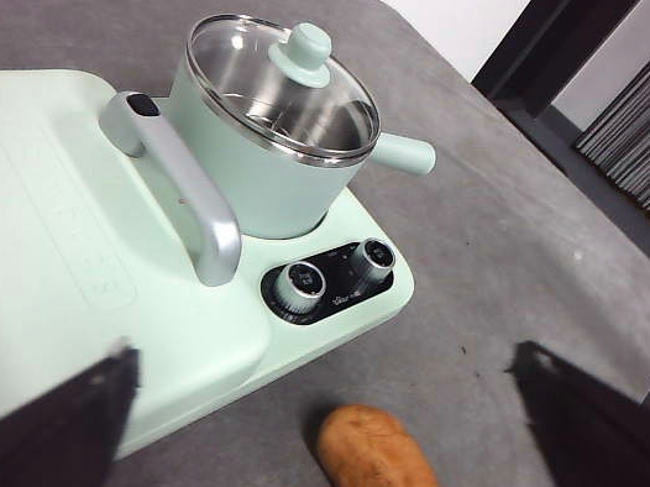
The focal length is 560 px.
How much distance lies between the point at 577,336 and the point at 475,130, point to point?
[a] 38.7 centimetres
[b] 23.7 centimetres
a

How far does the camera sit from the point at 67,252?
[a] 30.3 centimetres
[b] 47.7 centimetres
a

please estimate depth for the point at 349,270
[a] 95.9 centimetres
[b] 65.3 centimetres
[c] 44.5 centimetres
c

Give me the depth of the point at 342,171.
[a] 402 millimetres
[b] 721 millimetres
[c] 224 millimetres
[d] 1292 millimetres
a

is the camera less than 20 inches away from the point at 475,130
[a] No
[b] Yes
a

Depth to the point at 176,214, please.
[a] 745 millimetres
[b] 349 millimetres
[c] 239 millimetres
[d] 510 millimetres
b

